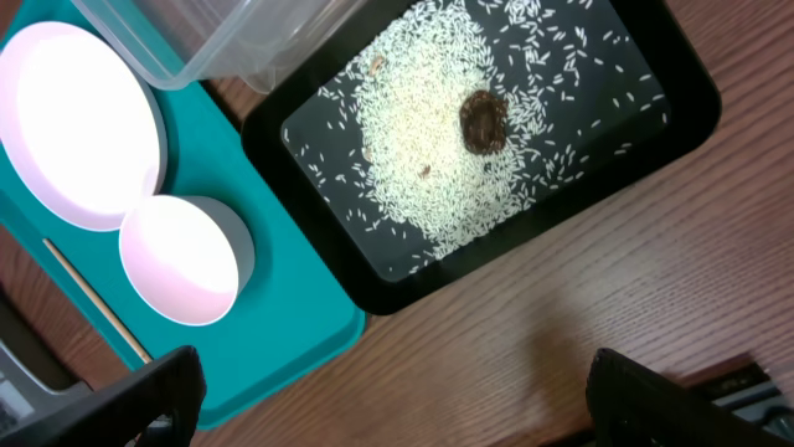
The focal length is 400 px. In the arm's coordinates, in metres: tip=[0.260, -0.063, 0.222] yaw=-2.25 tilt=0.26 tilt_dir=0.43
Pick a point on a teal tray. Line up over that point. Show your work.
Teal tray: pixel (293, 322)
Where the gripper would land: (465, 177)
Offset right in the image ≈ -0.157 m
Offset up in the image ≈ -0.151 m
Image right, in the arm's axes = (cos(yaw), sin(yaw)) = (cos(-2.25), sin(-2.25)) = (-0.628, -0.778)
Image up, in the arm's axes = (-sin(yaw), cos(yaw)) = (0.778, -0.628)
Move = offset right × image right + offset up × image up = -0.157 × (-0.628, -0.778) + (-0.151) × (0.778, -0.628) = (-0.019, 0.217) m
Goal = tip + move = (0.260, -0.063) + (-0.019, 0.217) = (0.241, 0.154) m
Distance to move = √((-0.019)² + 0.217²) = 0.218 m
Lined up to begin with (within 0.02 m)? 0.218 ≥ 0.02, so no
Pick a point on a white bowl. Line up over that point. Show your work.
White bowl: pixel (186, 243)
Where the gripper would land: (465, 177)
Offset right in the image ≈ -0.259 m
Offset up in the image ≈ -0.077 m
Image right, in the arm's axes = (cos(yaw), sin(yaw)) = (cos(-2.25), sin(-2.25)) = (-0.628, -0.778)
Image up, in the arm's axes = (-sin(yaw), cos(yaw)) = (0.778, -0.628)
Move = offset right × image right + offset up × image up = -0.259 × (-0.628, -0.778) + (-0.077) × (0.778, -0.628) = (0.103, 0.250) m
Goal = tip + move = (0.260, -0.063) + (0.103, 0.250) = (0.363, 0.187) m
Distance to move = √(0.103² + 0.250²) = 0.270 m
Lined up to begin with (within 0.02 m)? 0.270 ≥ 0.02, so no
